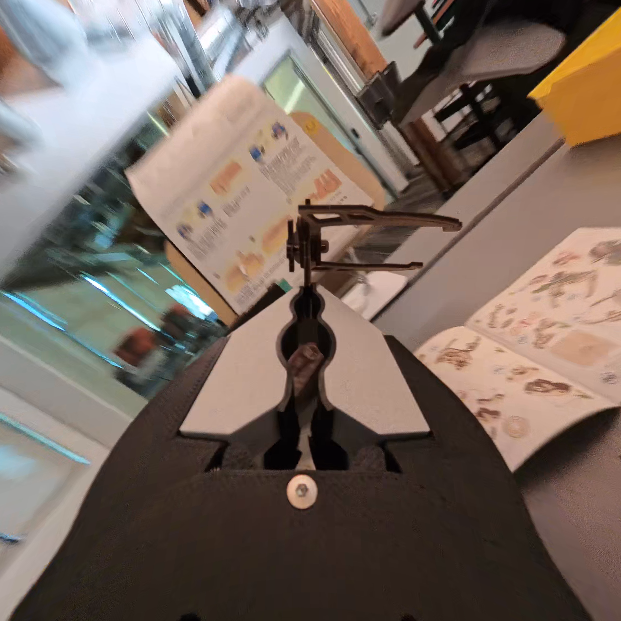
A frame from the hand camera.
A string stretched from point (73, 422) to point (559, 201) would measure 3.80 m.
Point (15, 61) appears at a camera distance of 2.01 m.
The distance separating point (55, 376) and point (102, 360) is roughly 1.20 m.
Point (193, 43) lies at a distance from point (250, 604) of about 3.43 m.
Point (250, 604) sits 0.04 m from the camera.
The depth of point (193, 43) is 2.28 m.
